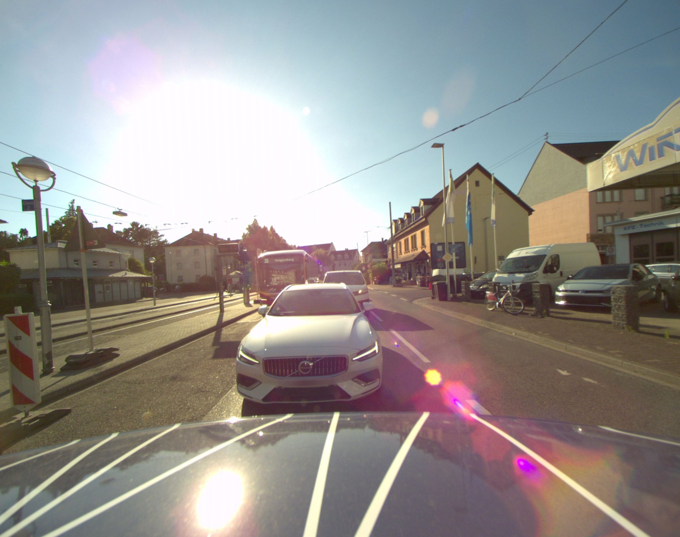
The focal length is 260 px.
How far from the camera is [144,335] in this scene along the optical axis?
9.12m

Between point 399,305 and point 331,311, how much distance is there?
33.9ft

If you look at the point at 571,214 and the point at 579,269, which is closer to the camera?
the point at 579,269

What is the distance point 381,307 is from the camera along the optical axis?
45.6ft

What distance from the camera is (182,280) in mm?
58627

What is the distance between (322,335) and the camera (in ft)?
11.4

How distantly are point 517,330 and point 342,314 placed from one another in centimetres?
520

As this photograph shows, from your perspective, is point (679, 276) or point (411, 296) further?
point (411, 296)

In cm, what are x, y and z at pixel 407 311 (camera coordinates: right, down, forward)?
(309, 201, 1206)

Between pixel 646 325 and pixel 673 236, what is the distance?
1294cm

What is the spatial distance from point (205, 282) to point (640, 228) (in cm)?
5509

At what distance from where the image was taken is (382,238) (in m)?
80.5

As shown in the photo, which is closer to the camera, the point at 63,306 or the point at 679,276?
the point at 679,276

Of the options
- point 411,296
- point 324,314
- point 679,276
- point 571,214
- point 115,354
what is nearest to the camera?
point 324,314

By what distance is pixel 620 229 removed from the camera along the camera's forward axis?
55.4ft

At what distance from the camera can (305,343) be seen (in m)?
3.19

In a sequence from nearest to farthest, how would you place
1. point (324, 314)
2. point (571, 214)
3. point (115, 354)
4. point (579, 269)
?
point (324, 314), point (115, 354), point (579, 269), point (571, 214)

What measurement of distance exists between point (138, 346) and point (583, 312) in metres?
13.8

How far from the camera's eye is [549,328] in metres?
7.25

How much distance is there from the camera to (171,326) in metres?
10.8

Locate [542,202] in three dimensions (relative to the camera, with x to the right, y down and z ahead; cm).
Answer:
(2708, -871, 3620)

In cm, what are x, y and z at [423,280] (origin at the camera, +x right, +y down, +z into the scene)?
(899, 133, 2887)

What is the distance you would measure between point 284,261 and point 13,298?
2076 cm
